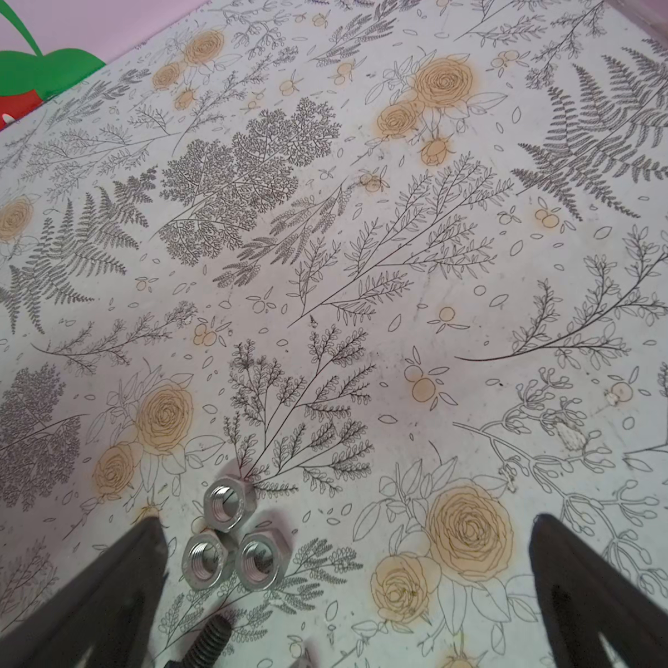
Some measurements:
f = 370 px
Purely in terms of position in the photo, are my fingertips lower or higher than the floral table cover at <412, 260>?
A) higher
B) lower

B

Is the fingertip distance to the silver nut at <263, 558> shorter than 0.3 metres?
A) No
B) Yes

B

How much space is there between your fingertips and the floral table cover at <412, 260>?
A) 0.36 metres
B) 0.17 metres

B

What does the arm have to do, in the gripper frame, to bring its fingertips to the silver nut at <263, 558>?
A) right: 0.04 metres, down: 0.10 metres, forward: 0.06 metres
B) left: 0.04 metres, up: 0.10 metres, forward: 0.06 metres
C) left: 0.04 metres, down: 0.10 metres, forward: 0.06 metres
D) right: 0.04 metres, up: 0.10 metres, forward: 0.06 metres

C

